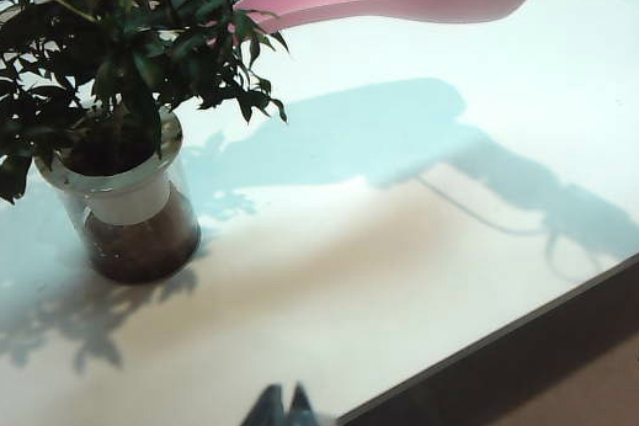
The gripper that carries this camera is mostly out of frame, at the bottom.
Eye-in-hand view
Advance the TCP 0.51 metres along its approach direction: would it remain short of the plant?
No
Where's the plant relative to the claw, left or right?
Left
